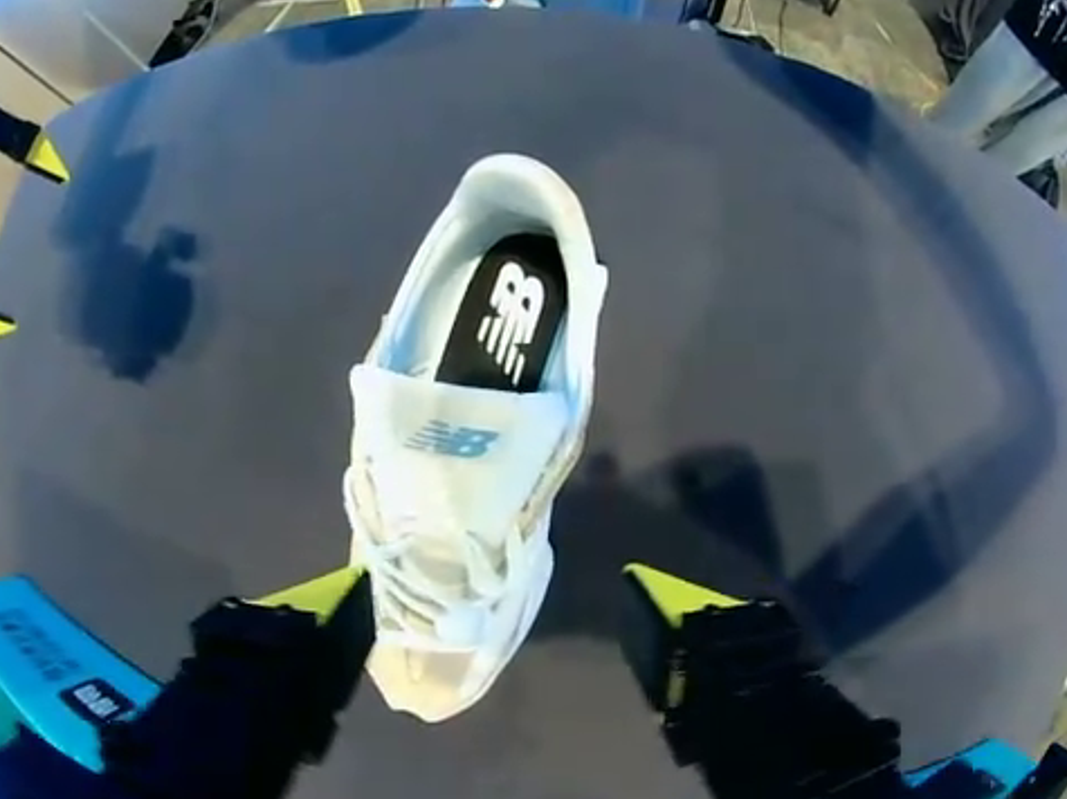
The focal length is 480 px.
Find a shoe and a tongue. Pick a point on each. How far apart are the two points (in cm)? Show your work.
Shoe: at (477, 557), depth ~ 17.8 cm
Tongue: at (463, 452), depth ~ 18.0 cm
Gap in the image plane ~ 4.2 cm
Depth gap = 18.0 - 17.8 = 0.2 cm
Total distance = sqrt(gap in the image plane**2 + depth gap**2) = sqrt(4.2**2 + 0.2**2) = 4.2 cm
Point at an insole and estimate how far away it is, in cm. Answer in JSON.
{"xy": [513, 306], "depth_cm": 23.3}
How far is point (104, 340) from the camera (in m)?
0.322
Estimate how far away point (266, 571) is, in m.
0.281
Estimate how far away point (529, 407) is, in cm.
17.7
